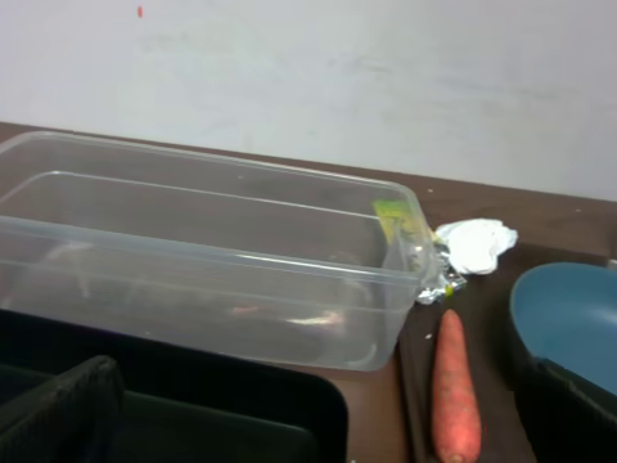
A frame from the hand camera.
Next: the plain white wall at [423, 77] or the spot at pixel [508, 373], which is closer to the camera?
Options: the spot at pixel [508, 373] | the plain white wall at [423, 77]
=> the spot at pixel [508, 373]
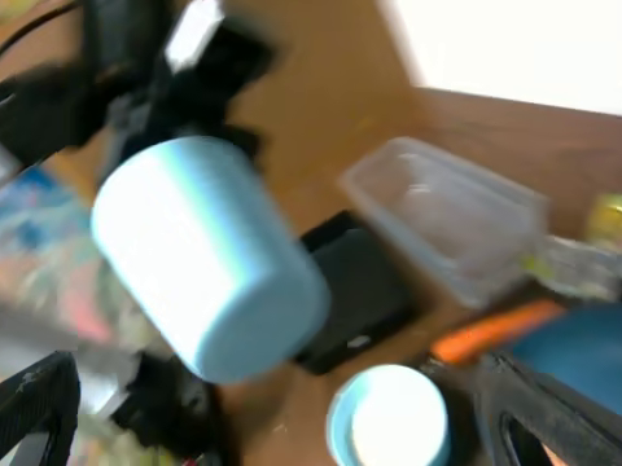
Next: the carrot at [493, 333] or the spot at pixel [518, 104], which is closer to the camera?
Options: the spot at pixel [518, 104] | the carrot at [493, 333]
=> the carrot at [493, 333]
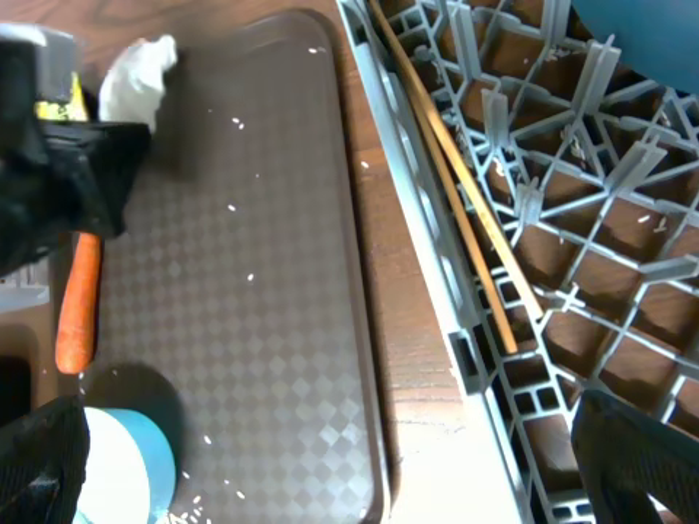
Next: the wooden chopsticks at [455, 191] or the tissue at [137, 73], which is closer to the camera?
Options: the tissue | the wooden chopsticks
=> the wooden chopsticks
